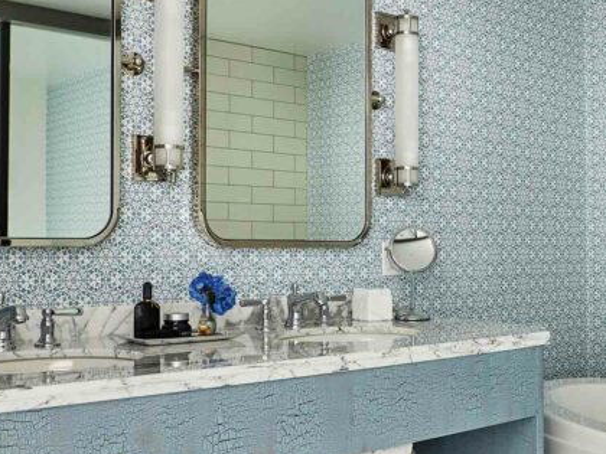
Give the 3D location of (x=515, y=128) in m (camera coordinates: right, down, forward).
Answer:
(0.87, -0.40, 3.47)

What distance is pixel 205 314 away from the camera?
2.43 m

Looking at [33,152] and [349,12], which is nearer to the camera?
[33,152]

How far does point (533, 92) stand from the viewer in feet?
11.7

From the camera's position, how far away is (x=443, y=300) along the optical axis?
316 cm

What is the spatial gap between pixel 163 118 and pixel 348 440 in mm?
1023

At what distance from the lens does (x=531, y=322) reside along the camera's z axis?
3.49 m

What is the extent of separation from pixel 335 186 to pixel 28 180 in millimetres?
973

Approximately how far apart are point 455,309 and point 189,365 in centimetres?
158

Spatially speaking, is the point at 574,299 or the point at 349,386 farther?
the point at 574,299

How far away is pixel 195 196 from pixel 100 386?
1.02 m

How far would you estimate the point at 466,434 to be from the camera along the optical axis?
2655 millimetres

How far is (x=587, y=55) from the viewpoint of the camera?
3.78 m

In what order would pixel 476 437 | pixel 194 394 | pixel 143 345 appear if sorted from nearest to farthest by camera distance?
pixel 194 394 < pixel 143 345 < pixel 476 437

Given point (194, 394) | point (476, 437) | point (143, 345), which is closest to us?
point (194, 394)

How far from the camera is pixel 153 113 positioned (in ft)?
8.24

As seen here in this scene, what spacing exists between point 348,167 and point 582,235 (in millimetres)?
1372

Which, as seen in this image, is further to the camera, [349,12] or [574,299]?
[574,299]

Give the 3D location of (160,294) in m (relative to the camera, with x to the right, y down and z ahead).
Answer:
(-0.39, 0.19, 2.52)

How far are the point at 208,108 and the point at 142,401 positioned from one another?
1.14 meters

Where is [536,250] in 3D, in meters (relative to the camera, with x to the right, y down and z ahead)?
(0.97, 0.10, 3.53)

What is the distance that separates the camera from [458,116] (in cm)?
326

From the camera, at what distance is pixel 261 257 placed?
107 inches
